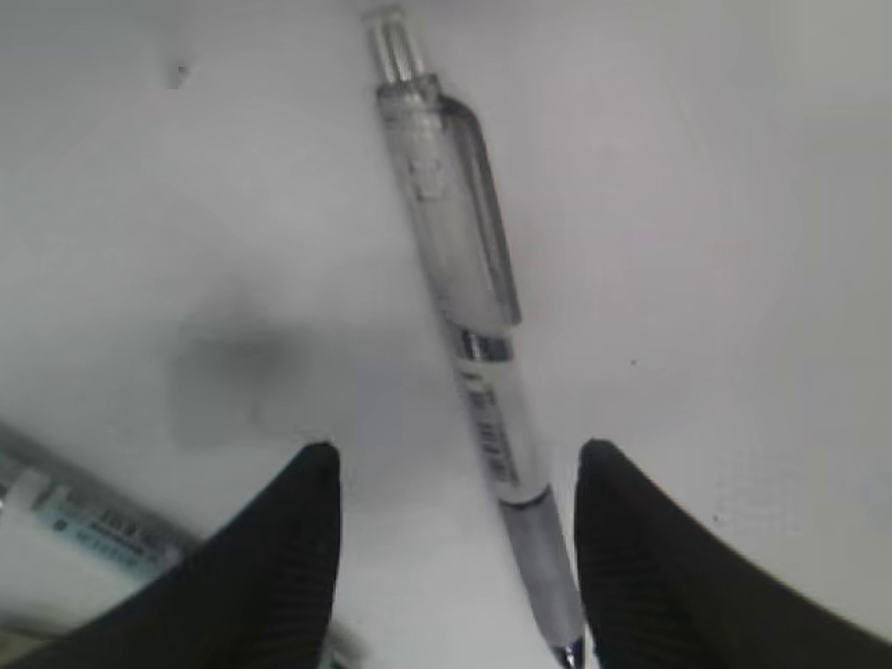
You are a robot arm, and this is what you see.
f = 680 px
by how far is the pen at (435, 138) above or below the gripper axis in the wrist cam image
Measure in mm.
58mm up
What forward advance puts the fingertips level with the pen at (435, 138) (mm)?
19mm
